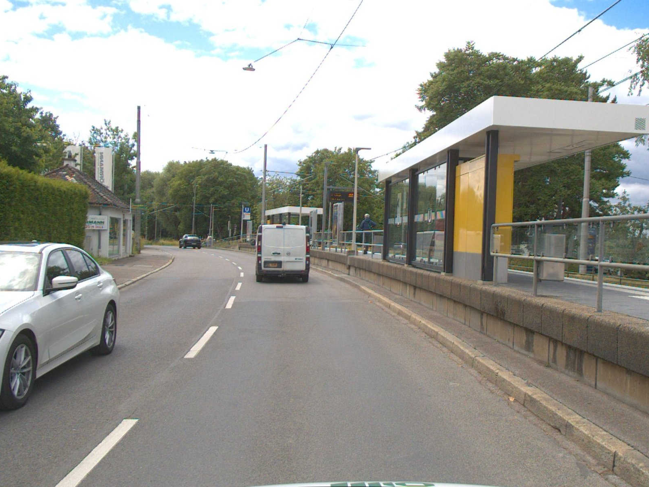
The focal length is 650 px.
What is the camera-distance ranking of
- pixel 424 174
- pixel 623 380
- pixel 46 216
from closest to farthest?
pixel 623 380
pixel 424 174
pixel 46 216

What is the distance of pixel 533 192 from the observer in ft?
157

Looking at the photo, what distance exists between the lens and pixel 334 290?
19.8 m

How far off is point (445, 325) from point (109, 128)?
63.4 meters

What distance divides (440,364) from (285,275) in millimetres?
13858

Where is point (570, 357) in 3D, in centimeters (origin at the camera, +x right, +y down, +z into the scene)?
(260, 115, 684)

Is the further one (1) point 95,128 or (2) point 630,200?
(1) point 95,128

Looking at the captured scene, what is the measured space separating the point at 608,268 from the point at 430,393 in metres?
2.13

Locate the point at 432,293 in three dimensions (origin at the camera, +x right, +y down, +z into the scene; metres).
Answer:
(2.24, 0.99, 13.53)

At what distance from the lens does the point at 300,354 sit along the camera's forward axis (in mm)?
8908

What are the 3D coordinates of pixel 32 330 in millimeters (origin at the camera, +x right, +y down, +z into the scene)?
(-2746, 777, 6273)

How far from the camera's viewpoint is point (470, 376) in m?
7.53

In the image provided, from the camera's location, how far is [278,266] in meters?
22.1

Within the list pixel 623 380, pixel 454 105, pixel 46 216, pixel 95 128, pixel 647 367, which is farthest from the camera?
pixel 95 128

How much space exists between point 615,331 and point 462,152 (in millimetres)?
7688

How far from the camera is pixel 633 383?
5.53 meters

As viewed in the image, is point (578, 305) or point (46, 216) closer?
point (578, 305)

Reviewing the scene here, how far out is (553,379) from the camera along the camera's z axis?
6.60 m

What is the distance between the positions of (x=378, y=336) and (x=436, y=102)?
126 feet

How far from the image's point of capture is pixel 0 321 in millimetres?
5914

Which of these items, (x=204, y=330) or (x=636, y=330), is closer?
(x=636, y=330)

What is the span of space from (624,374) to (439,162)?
30.6 ft

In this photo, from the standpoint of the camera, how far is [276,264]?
21.9m
